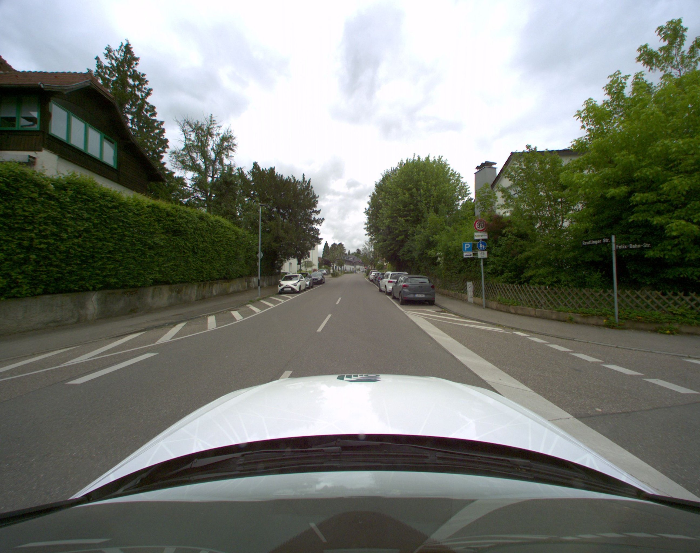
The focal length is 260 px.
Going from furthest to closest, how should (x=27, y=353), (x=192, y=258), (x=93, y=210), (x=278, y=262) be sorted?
1. (x=278, y=262)
2. (x=192, y=258)
3. (x=93, y=210)
4. (x=27, y=353)

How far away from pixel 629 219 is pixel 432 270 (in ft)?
43.4

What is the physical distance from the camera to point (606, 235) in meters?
8.09

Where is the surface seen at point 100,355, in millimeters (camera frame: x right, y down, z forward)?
(-5470, 1702, 5620)

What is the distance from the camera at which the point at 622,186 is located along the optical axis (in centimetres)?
828

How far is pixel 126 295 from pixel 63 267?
2.22 meters

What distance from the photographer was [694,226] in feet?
22.3

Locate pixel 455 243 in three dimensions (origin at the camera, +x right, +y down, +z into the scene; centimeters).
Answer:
(560, -170, 1459)

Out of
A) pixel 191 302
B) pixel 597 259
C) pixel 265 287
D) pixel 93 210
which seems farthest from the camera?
pixel 265 287

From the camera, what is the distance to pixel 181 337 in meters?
6.97

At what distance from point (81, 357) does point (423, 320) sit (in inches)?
348

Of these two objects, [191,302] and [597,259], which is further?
[191,302]

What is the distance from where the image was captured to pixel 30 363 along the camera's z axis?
509 cm

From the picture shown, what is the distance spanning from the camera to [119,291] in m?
9.84

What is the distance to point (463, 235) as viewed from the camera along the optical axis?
47.0 feet

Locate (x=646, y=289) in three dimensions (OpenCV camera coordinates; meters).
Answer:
(9.44, 0.45, 8.47)

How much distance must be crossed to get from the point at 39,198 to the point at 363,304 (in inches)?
446

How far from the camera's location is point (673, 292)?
818cm

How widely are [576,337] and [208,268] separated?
16.2 m

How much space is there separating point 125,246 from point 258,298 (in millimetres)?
7203

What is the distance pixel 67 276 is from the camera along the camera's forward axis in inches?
321

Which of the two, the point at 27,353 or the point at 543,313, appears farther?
the point at 543,313

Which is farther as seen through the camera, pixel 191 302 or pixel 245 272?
pixel 245 272
